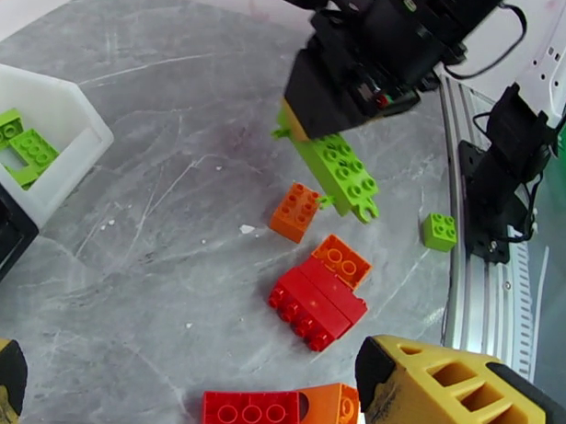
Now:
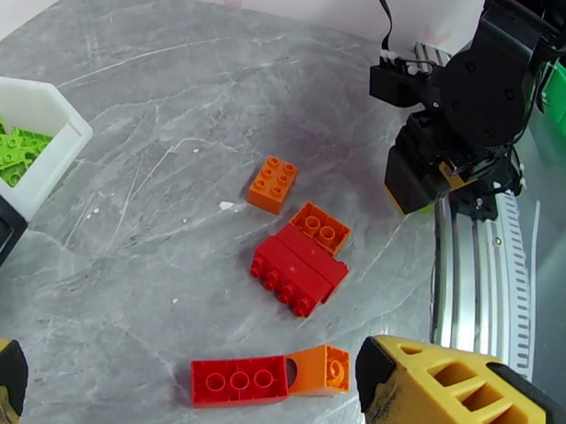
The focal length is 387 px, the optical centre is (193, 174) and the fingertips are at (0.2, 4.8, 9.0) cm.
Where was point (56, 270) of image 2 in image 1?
[65, 282]
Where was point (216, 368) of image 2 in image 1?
[228, 400]
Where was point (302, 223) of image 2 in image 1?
[324, 255]
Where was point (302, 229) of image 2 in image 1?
[324, 262]
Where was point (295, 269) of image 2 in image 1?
[316, 304]
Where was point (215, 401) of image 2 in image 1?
out of view
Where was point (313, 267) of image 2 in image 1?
[333, 302]
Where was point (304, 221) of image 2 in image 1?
[326, 253]
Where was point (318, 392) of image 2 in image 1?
out of view
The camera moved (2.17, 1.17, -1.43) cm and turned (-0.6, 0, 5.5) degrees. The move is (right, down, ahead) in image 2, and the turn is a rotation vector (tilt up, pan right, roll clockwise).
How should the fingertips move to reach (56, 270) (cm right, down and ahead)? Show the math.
In image 1: (65, 282)
Lens distortion: too large to triangulate
Estimated depth ≈ 30.5 cm
Right of the camera ≈ -11.6 cm
Down from the camera ≈ 8.2 cm
From the fingertips = (right, down, depth) - fingertips = (-11.6, 8.2, 30.5) - (0.2, 4.8, 9.0) = (-11.8, 3.4, 21.5) cm
Between the fingers? no
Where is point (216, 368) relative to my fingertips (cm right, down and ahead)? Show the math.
In image 1: (228, 400)
Lens distortion: too large to triangulate
Estimated depth ≈ 23.4 cm
Right of the camera ≈ 1.5 cm
Down from the camera ≈ 13.1 cm
From the fingertips = (right, down, depth) - fingertips = (1.5, 13.1, 23.4) - (0.2, 4.8, 9.0) = (1.3, 8.3, 14.4) cm
Between the fingers? no
